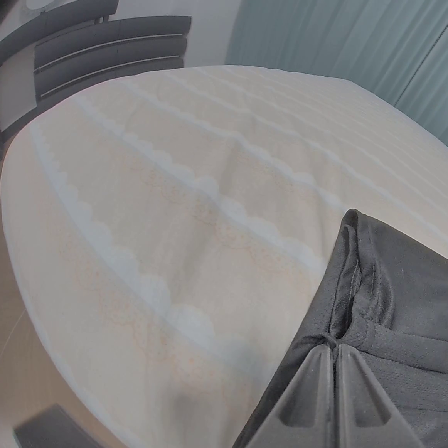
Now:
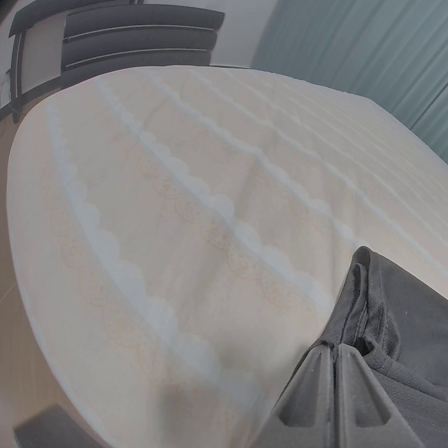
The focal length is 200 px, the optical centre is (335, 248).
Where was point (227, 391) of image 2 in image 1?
[223, 357]
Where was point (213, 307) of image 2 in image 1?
[204, 276]
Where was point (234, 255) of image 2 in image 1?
[221, 228]
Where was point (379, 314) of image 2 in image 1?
[372, 271]
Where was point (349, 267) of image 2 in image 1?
[338, 231]
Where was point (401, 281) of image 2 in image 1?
[393, 239]
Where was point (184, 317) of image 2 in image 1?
[177, 289]
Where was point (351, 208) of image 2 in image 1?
[336, 178]
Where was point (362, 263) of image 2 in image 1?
[350, 225]
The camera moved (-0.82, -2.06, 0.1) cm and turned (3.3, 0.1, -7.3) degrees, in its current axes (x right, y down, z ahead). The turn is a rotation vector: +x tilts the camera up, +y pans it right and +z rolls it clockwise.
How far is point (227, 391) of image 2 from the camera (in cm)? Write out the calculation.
Same point in image 1: (223, 357)
Lens distortion: too large to triangulate
Depth ≈ 8.0 cm
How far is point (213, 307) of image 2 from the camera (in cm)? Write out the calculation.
Same point in image 1: (204, 276)
Lens distortion: too large to triangulate
Depth ≈ 10.0 cm
